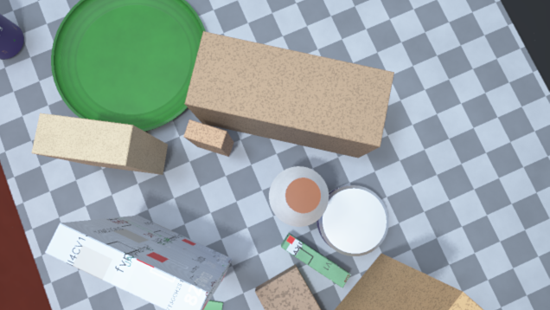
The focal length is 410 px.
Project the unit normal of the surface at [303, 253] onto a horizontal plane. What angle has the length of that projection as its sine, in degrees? 0
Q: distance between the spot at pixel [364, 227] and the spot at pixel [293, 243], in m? 0.087
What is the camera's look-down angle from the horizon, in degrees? 83
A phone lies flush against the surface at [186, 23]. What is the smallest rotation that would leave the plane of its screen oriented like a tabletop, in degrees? 15
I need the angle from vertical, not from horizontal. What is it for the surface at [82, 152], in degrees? 90
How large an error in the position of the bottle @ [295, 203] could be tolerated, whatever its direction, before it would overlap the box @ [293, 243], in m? 0.015
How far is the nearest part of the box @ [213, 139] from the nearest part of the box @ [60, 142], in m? 0.039
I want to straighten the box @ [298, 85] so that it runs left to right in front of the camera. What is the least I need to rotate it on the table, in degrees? 13
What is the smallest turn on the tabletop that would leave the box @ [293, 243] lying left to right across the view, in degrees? 33
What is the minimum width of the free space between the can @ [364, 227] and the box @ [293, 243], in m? 0.014
